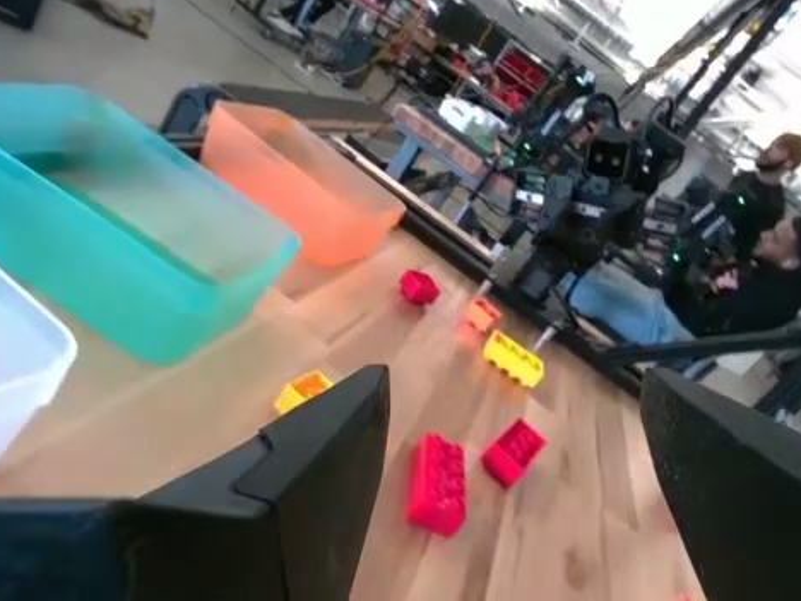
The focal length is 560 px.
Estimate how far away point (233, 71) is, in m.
3.94
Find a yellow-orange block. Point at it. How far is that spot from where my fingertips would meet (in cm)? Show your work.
Where the fingertips would meet: pixel (527, 395), depth: about 11.0 cm
Yellow-orange block: pixel (504, 353), depth: about 58.5 cm
Ahead = object depth - fingertip depth = 58.5 - 11.0 = 47.5 cm
Right of the fingertips: about 2.0 cm
Down from the fingertips: about 3.9 cm
Distance = sqrt(ahead^2 + right^2 + down^2) = sqrt(47.5^2 + 2.0^2 + 3.9^2) = 47.7 cm
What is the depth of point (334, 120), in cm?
427.3
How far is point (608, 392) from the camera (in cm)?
72.8
